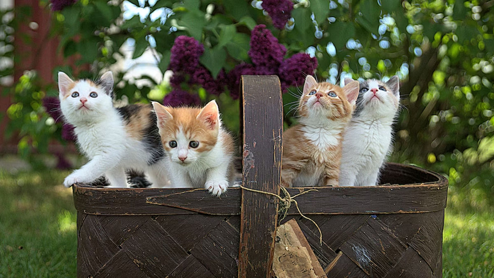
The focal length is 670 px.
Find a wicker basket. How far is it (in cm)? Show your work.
Location: (254, 218)
Endpoints: (79, 224), (443, 212)
Apparent size = sqrt((443 - 79)^2 + (224 - 212)^2) = 364 px
Actual size ≈ 42.8 cm
Depth = focal length * actual size / apparent size = 670 * 42.8 / 364 = 78.8 cm
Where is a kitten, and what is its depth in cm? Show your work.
Location: (110, 133)
Endpoints: (58, 73), (157, 186)
Apparent size = sqrt((157 - 58)^2 + (186 - 73)^2) = 150 px
Actual size ≈ 20.4 cm
Depth = focal length * actual size / apparent size = 670 * 20.4 / 150 = 91.1 cm
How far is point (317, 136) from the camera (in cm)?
87.9
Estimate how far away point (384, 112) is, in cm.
92.5
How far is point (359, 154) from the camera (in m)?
0.914
